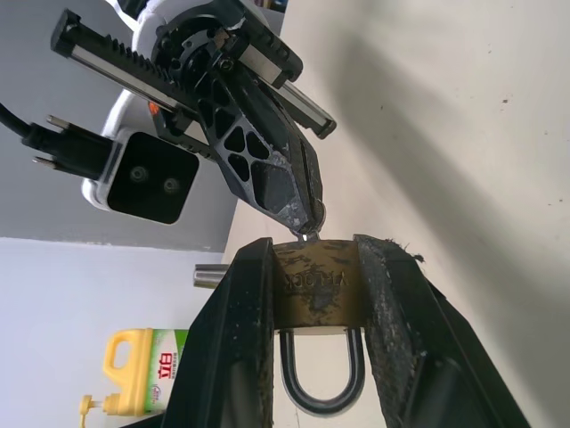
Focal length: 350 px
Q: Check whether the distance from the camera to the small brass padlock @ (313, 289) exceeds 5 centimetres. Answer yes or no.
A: Yes
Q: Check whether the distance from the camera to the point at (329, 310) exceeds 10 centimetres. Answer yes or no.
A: No
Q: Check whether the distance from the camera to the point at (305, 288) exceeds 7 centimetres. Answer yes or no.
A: Yes
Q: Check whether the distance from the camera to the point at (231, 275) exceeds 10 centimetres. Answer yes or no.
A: No
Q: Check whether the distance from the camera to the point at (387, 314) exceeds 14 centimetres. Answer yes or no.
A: No
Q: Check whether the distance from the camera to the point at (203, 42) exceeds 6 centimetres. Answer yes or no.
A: Yes
